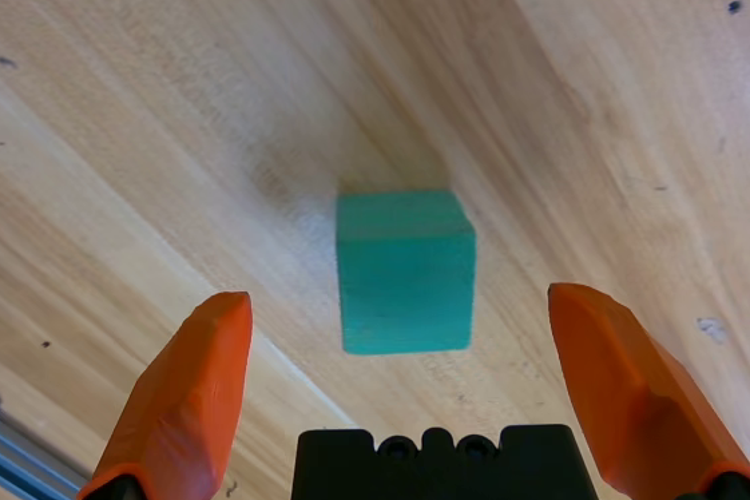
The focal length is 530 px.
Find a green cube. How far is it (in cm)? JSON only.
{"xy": [407, 273], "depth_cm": 15.2}
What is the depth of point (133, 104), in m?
0.17
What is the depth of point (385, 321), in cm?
15.9
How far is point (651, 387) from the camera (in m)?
0.10
